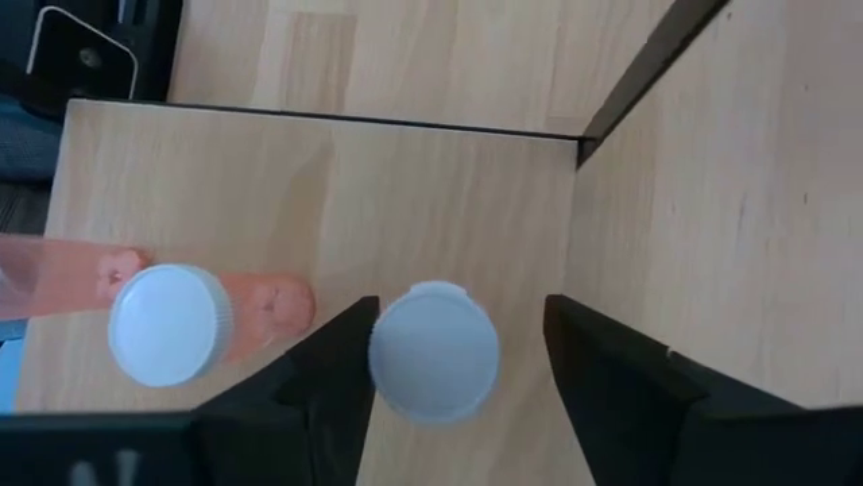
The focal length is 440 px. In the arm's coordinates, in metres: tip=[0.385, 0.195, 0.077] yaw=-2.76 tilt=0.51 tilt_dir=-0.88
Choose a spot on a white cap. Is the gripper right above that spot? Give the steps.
White cap: at (434, 354)
Going straight down, the gripper lands at: (475, 317)
Gap right in the image ≈ -0.005 m
Gap up in the image ≈ -0.005 m
Image right, in the arm's axes = (cos(yaw), sin(yaw)) = (cos(-2.76), sin(-2.76)) = (-0.928, -0.372)
Image up, in the arm's axes = (-sin(yaw), cos(yaw)) = (0.372, -0.928)
Move = gap right * image right + gap up * image up = -0.005 * (-0.928, -0.372) + (-0.005) * (0.372, -0.928) = (0.003, 0.007) m
Goal = tip + move = (0.385, 0.195) + (0.003, 0.007) = (0.388, 0.202) m
Length of the move = sqrt(0.003^2 + 0.007^2) = 0.008 m
Lined up (within 0.02 m)? 0.008 < 0.02, so yes
